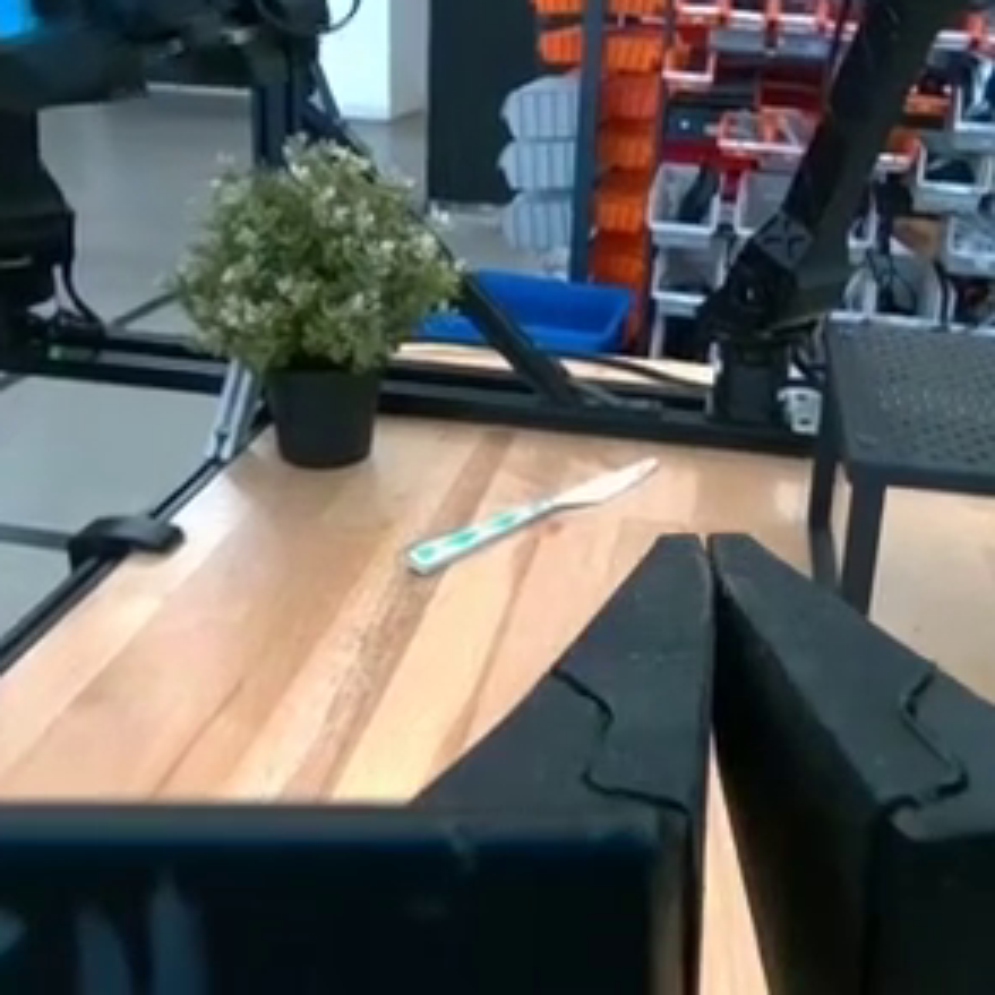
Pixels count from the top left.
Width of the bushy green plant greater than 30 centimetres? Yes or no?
no

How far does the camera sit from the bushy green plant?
67.8 centimetres

